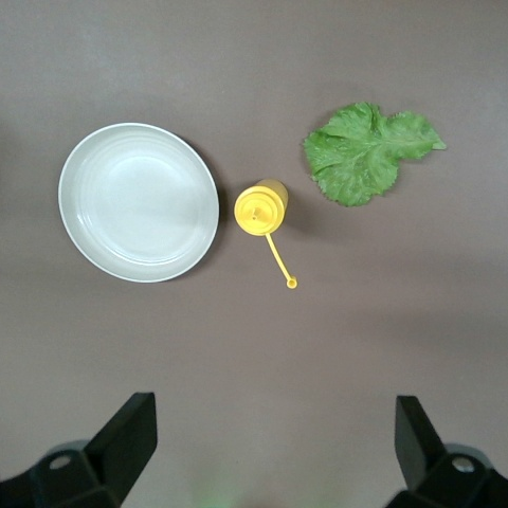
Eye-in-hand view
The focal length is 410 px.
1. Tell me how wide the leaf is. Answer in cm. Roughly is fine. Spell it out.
fourteen centimetres
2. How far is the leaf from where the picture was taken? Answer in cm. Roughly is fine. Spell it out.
fifty-one centimetres
